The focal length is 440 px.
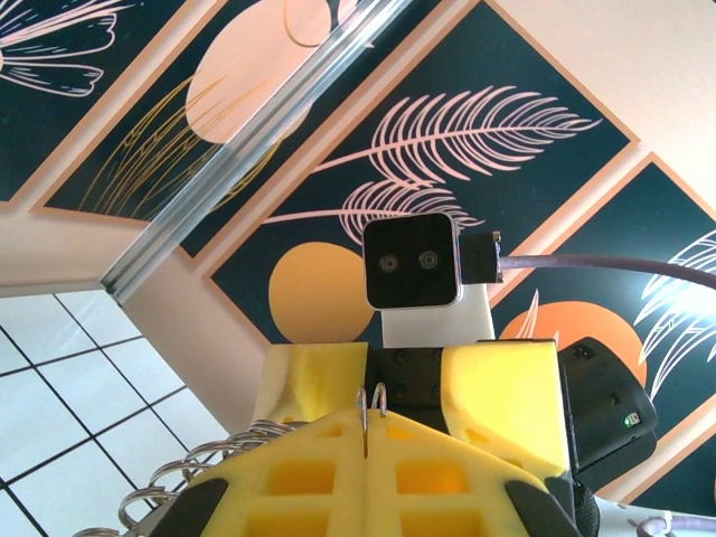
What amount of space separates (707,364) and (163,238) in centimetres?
85.0

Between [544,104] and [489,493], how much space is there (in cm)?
70.7

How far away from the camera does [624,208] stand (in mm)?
646

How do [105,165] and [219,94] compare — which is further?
[219,94]

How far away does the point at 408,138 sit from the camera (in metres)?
0.686

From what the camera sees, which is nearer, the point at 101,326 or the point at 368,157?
the point at 101,326

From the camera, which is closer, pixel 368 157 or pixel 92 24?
pixel 92 24

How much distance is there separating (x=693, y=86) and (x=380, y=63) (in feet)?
1.476

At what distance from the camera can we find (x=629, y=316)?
65.1cm

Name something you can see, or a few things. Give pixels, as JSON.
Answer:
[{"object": "thin wire keyring", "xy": [370, 394]}]

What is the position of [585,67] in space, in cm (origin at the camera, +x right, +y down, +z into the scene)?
(33.8, -29.9, 64.5)

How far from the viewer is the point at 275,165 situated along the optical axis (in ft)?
2.346

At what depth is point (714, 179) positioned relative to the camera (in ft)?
2.055

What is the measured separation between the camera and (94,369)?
1.752 feet

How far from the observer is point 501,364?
0.109 m

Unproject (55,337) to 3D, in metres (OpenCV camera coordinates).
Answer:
(-0.360, 0.079, 0.525)

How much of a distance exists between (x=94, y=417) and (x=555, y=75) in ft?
2.482

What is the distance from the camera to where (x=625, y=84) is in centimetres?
63.8
